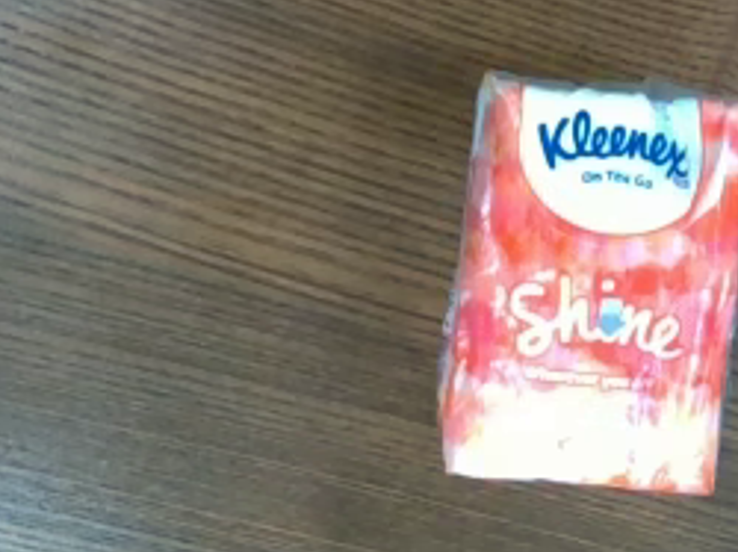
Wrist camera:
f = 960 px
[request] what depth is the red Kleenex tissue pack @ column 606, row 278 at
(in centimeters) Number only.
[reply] 17.4
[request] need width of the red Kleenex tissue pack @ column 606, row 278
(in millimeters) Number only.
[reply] 51
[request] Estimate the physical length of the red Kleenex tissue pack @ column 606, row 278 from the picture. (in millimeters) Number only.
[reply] 73
